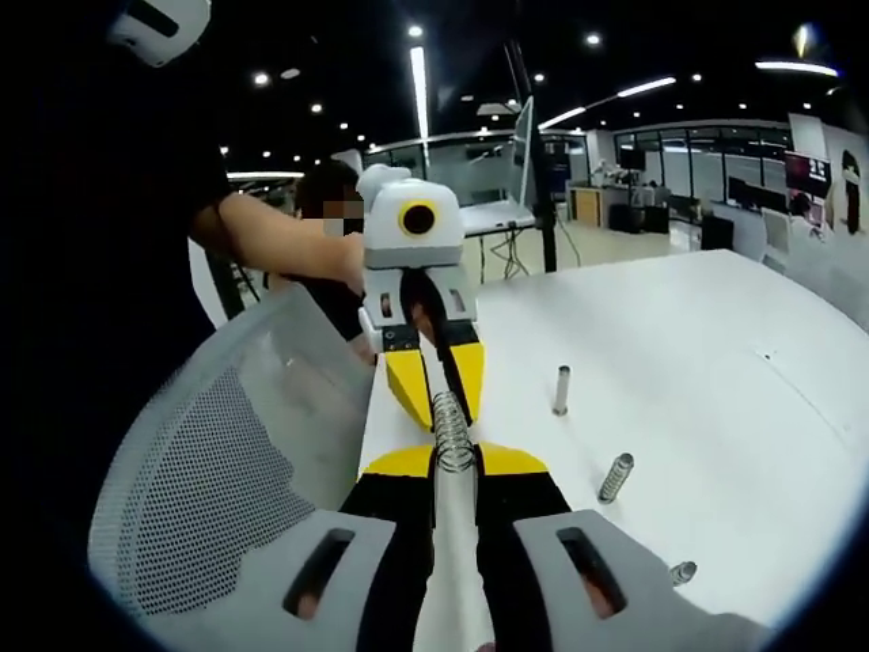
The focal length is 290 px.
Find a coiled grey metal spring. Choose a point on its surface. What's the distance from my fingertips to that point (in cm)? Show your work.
Where the fingertips would meet: pixel (453, 451), depth ~ 12.5 cm
Coiled grey metal spring: pixel (454, 448), depth ~ 11.9 cm
Forward = object depth - fingertip depth = 11.9 - 12.5 = -0.6 cm
Right of the fingertips ~ 0.0 cm
Down from the fingertips ~ -0.5 cm
Total distance = sqrt(forward**2 + right**2 + down**2) = sqrt((-0.6)**2 + 0.0**2 + (-0.5)**2) = 0.8 cm
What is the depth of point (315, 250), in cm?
30.0
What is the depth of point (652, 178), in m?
4.092
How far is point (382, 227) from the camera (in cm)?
18.6
